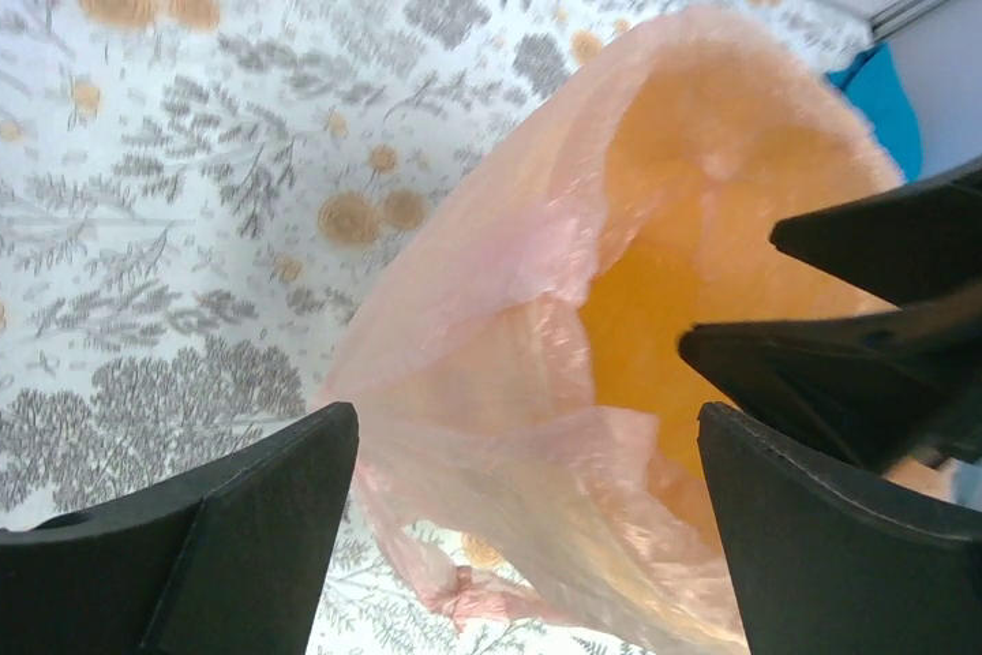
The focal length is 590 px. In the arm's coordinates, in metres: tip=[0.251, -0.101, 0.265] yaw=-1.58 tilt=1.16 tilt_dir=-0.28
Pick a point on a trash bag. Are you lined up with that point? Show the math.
Trash bag: pixel (521, 388)
Where the gripper would land if lowered straight down: (479, 415)
Gap right in the picture ≈ 0.006 m
Gap up in the picture ≈ 0.006 m
Picture right, in the arm's axes = (cos(yaw), sin(yaw)) = (cos(-1.58), sin(-1.58)) = (-0.009, -1.000)
Picture up, in the arm's axes = (-sin(yaw), cos(yaw)) = (1.000, -0.009)
Move = gap right * picture right + gap up * picture up = 0.006 * (-0.009, -1.000) + 0.006 * (1.000, -0.009) = (0.006, -0.006) m
New position = tip + move = (0.251, -0.101) + (0.006, -0.006) = (0.257, -0.107) m
Length of the move = sqrt(0.006^2 + (-0.006)^2) = 0.008 m
Lined up (within 0.02 m)? 0.008 < 0.02, so yes
